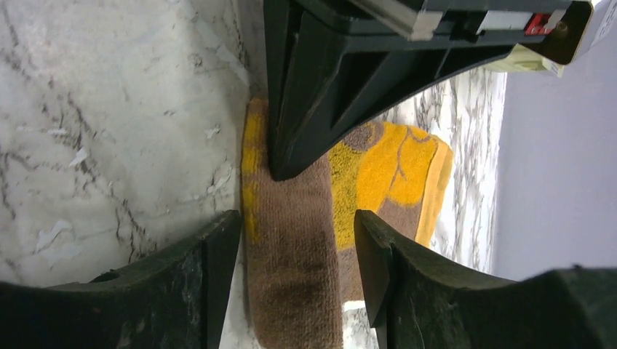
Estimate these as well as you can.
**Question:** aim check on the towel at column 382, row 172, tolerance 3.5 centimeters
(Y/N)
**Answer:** N

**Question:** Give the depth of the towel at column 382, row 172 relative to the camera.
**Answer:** Looking through the camera, the towel at column 382, row 172 is about 22.3 centimeters away.

